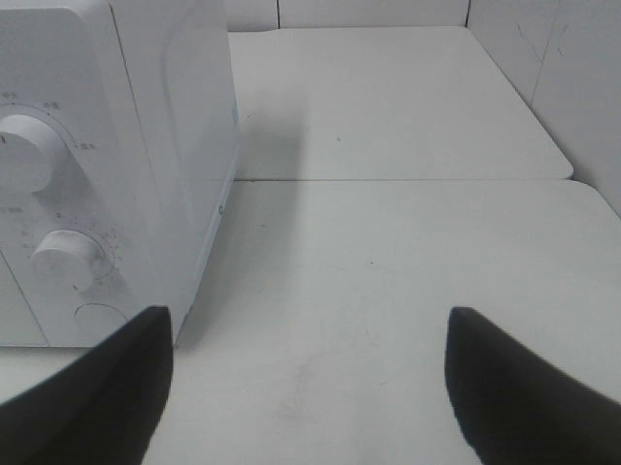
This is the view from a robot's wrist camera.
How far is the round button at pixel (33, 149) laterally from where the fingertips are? left 132 millimetres
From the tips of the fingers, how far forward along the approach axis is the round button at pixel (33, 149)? 136 millimetres
